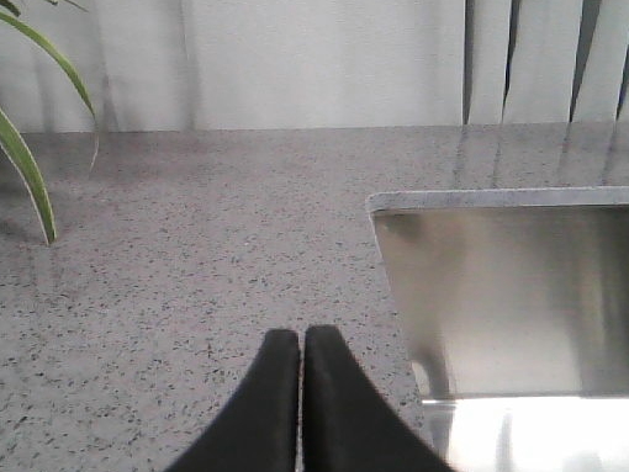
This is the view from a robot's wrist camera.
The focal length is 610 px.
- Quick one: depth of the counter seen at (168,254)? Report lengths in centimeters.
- That's 40.0 centimeters.
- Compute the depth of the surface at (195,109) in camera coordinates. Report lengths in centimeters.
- The surface at (195,109) sits about 66.1 centimeters away.
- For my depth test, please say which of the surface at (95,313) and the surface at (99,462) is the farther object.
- That would be the surface at (95,313).
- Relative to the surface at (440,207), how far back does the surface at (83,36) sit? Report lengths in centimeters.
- That's about 11.0 centimeters.
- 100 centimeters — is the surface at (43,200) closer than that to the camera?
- yes
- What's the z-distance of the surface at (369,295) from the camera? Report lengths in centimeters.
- 35.6 centimeters from the camera.
